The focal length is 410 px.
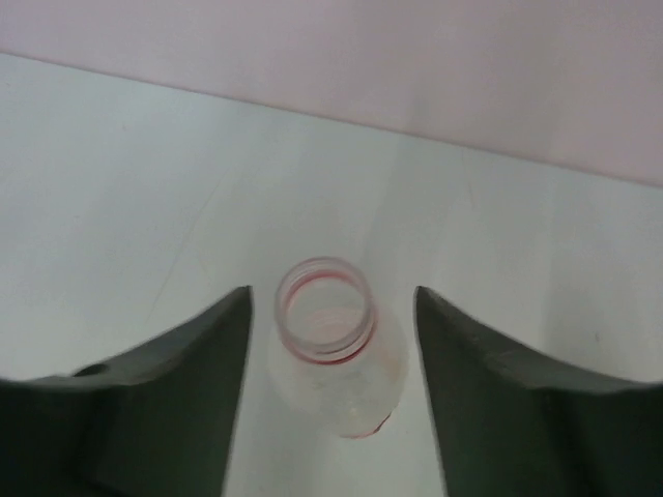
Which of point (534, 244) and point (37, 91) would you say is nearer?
point (534, 244)

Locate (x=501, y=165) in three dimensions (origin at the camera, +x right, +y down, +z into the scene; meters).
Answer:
(0.175, -0.091, 0.427)

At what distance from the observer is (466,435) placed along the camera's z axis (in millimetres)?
93

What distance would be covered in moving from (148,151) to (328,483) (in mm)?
387

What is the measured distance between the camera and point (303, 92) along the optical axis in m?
0.450

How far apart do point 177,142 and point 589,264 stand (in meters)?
0.446

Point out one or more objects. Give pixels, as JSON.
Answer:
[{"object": "red-labelled bottle", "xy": [332, 362]}]

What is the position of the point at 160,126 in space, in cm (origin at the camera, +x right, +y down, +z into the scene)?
(-20.8, -14.7, 47.6)

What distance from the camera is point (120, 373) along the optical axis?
75 millimetres

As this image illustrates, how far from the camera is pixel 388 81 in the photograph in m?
0.403

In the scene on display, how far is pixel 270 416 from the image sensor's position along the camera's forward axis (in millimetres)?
315

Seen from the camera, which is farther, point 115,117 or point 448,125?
point 115,117

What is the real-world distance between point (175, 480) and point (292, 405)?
248 millimetres

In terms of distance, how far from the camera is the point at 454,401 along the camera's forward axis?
0.103 metres

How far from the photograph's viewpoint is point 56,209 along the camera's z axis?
42.3 cm

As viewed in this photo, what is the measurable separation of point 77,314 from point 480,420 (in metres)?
0.386

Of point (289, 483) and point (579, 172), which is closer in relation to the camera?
point (289, 483)

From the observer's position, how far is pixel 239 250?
0.389m
